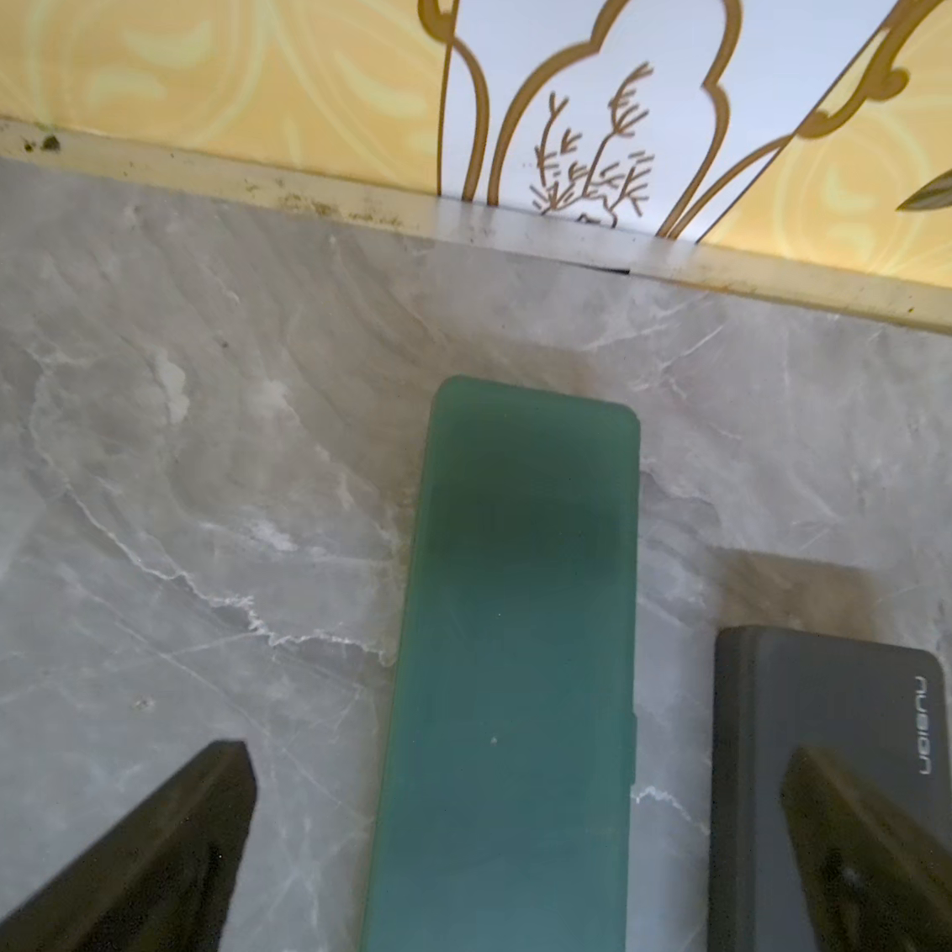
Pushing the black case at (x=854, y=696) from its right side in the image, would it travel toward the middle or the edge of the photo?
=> The middle
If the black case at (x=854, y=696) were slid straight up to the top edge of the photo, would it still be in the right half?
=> Yes
